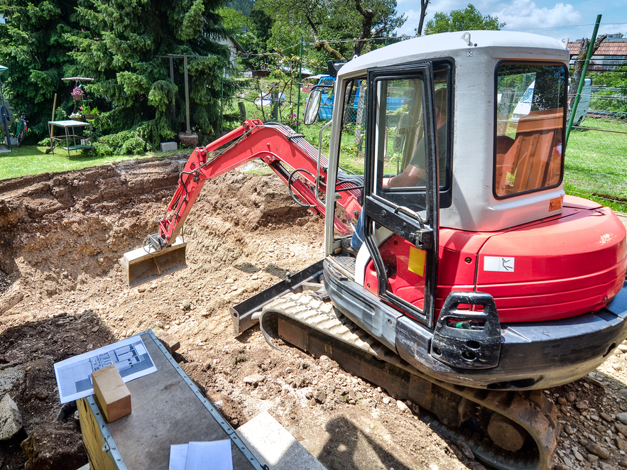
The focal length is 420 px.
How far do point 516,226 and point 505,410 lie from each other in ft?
4.28

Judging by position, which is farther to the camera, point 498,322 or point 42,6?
point 42,6

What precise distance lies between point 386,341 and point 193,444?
1526 millimetres

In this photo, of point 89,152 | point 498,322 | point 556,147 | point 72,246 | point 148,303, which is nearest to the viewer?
point 498,322

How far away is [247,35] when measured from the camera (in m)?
34.4

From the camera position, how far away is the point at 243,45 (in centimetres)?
3625

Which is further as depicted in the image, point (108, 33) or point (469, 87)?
point (108, 33)

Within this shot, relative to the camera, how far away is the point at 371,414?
3.54 metres

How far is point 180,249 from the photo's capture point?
6.28 m

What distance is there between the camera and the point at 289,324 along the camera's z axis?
4.47m

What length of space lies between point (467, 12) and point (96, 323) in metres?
39.7

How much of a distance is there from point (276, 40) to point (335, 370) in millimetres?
21710

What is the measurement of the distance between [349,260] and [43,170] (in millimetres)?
7042

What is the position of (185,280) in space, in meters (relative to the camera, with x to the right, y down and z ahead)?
(-2.13, 0.76, 6.91)

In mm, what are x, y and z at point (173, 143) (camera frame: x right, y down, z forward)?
(-3585, -2334, 10606)

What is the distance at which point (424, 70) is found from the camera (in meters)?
2.54

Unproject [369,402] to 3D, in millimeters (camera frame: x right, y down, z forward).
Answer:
(484, 1458, 3660)

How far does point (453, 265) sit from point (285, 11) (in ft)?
66.0

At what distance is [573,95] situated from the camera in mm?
7270

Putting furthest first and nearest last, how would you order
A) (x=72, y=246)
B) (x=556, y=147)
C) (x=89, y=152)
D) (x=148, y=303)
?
1. (x=89, y=152)
2. (x=72, y=246)
3. (x=148, y=303)
4. (x=556, y=147)

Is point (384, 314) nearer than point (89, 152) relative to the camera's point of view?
Yes

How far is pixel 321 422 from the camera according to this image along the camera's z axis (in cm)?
344

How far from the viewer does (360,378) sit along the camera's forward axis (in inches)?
154
